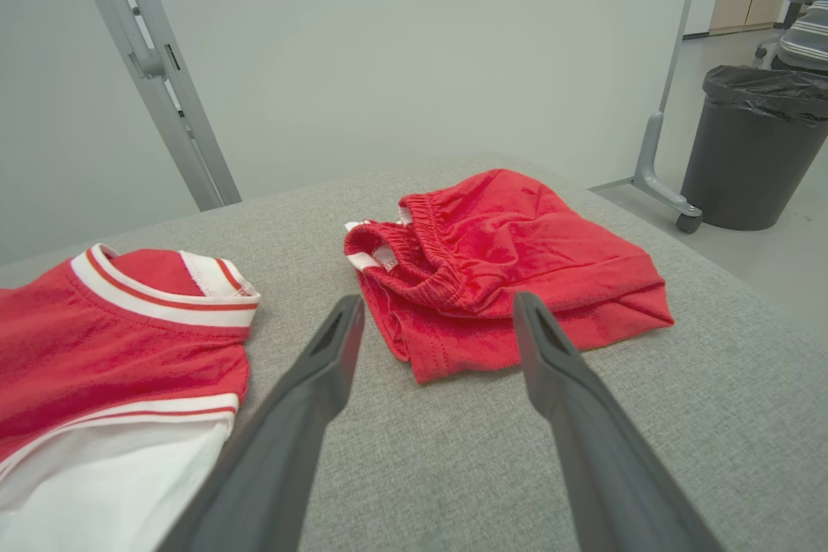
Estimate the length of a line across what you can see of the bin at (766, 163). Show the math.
Actual size ≈ 36.8 cm
Endpoints: (753, 229), (785, 71)
Size in the image = sqrt((785 - 753)^2 + (229 - 71)^2) = 161 px
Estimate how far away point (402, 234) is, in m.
0.248
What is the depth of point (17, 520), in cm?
14.3
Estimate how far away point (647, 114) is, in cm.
90.8
